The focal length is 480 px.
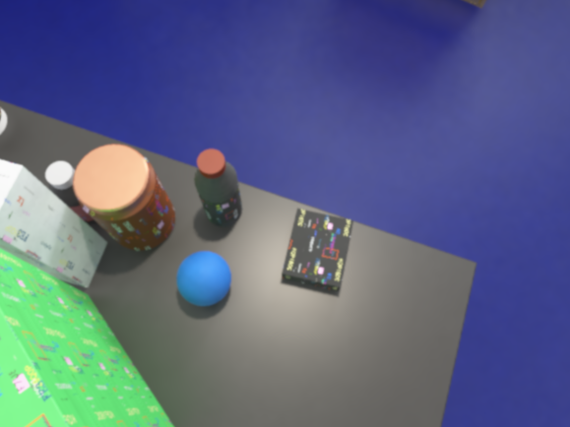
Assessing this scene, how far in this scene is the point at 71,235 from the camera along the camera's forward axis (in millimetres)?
536

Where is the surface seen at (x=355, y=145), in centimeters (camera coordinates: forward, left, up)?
(175.3, -26.1, 25.2)

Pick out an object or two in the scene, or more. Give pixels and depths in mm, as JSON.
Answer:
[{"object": "box", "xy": [317, 250], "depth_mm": 611}, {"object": "ball", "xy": [204, 278], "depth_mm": 555}, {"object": "jar", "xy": [124, 196], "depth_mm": 506}]

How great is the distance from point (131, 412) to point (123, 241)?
8.65 inches

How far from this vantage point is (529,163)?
1.740m

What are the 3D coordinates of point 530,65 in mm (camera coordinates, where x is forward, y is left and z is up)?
(1896, -977, 591)

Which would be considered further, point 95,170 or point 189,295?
point 189,295

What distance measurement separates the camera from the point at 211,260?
568 millimetres

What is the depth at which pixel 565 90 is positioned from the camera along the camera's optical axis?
1.858 meters

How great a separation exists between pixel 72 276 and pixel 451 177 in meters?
1.444

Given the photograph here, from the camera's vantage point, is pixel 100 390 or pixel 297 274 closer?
pixel 100 390

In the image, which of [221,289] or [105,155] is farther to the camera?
[221,289]

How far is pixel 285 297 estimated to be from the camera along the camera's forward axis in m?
0.615

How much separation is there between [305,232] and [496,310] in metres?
1.176

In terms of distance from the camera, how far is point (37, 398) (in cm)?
30.9

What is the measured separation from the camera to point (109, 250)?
632 mm

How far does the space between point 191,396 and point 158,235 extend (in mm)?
200

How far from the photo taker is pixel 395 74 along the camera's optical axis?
186.8cm
